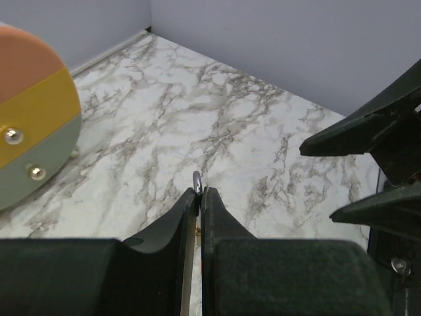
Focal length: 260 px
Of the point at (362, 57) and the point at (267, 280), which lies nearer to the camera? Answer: the point at (267, 280)
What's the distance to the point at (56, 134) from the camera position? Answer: 0.386 m
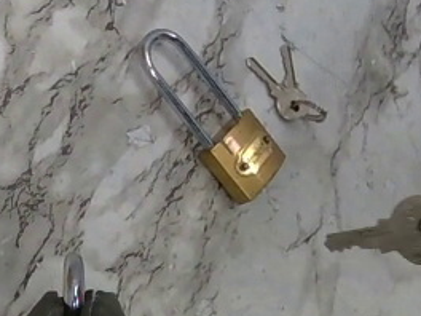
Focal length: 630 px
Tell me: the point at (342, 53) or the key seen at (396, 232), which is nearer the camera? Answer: the key seen at (396, 232)
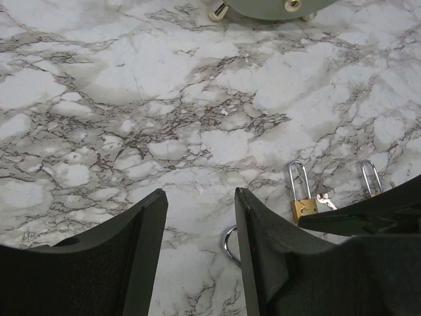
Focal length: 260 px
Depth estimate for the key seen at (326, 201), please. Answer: 0.316 m
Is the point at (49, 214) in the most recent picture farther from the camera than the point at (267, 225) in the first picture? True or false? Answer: false
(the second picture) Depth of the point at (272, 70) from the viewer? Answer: 0.288 m
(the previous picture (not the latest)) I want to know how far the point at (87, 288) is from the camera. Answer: 0.202 m
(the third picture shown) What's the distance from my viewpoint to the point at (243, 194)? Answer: 0.130 m
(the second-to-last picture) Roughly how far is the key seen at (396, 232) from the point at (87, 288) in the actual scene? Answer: 0.104 m
